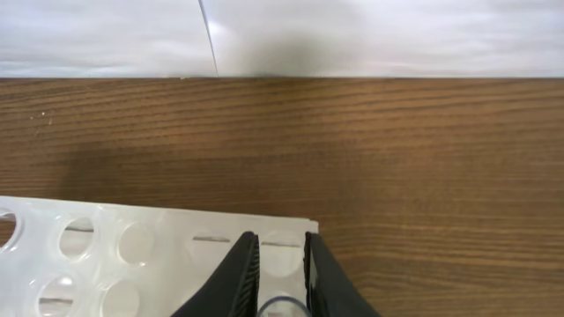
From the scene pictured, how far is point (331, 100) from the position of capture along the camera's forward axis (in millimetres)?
257

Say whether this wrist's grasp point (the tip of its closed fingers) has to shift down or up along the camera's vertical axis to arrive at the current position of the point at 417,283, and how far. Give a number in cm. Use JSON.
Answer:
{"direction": "down", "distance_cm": 5.8}

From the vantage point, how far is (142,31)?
0.694 feet

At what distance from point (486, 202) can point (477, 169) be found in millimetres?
28

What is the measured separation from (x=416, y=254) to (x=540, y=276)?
89 mm

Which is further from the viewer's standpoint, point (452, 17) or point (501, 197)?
point (501, 197)

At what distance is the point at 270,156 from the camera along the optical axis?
23.5 cm

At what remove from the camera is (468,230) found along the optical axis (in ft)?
0.712

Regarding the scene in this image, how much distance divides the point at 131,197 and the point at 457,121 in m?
0.280

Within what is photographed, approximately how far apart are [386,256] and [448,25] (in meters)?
0.178

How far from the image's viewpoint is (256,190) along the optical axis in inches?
8.80

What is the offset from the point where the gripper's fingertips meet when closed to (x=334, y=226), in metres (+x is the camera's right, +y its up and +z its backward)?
(0.039, -0.020, -0.118)

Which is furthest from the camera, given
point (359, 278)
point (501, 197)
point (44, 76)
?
point (44, 76)

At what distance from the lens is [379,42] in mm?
227

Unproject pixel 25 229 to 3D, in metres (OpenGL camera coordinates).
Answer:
(-0.117, -0.031, -0.129)

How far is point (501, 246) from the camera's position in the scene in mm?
213

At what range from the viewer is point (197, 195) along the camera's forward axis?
0.220 metres

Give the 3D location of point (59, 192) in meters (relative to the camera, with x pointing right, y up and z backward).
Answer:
(-0.171, -0.024, -0.219)

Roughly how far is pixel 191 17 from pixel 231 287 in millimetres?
192

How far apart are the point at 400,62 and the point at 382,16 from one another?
2.28 inches

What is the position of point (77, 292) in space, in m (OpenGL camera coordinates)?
(-0.089, -0.057, -0.123)

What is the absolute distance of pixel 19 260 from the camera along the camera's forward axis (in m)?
0.125

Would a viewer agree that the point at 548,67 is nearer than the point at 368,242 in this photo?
No

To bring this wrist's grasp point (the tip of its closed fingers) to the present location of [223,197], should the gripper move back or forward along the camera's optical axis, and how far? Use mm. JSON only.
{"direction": "forward", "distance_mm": 122}

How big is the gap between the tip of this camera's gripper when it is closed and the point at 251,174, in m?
0.134

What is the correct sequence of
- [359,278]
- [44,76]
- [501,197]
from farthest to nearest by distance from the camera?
1. [44,76]
2. [501,197]
3. [359,278]

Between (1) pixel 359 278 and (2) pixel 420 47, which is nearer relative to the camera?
(1) pixel 359 278
